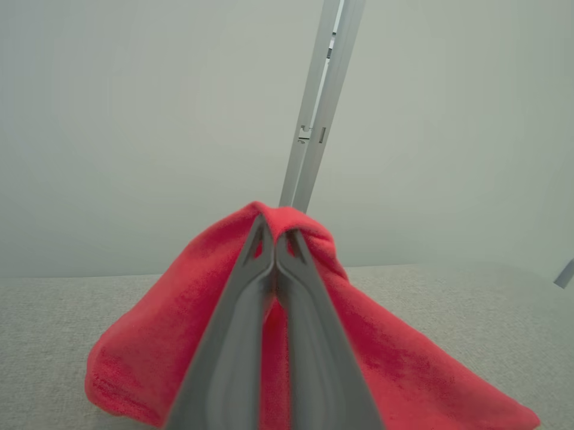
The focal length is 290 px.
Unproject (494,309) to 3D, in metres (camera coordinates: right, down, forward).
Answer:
(0.295, 0.135, 0.434)

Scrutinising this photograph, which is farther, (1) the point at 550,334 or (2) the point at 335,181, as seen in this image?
(2) the point at 335,181

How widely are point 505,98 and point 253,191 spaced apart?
629 millimetres

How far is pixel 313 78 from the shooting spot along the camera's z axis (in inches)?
21.76

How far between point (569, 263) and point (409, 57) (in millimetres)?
1094

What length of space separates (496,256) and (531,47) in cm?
63.1

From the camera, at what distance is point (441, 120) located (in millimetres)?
683

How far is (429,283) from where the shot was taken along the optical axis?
46.0 cm

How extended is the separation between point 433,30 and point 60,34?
2.155 feet

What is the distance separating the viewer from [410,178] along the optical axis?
29.22 inches

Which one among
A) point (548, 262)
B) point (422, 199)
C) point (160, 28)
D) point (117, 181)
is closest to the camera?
point (160, 28)

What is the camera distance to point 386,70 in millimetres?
589

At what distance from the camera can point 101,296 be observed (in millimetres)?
292

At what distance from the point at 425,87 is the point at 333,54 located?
0.225m

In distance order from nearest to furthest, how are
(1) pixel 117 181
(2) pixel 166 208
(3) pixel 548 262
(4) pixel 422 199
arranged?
(1) pixel 117 181
(2) pixel 166 208
(4) pixel 422 199
(3) pixel 548 262

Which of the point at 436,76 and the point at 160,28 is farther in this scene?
the point at 436,76

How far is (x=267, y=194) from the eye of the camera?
2.114ft

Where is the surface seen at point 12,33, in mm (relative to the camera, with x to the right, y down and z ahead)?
(-395, -263, 367)

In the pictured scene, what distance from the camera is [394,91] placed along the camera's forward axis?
0.617m

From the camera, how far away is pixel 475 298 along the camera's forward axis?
1.467 ft

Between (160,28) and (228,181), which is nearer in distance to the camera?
(160,28)

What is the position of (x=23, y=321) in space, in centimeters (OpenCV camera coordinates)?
(-23.8, 9.7, 24.3)

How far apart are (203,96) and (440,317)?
0.495 m
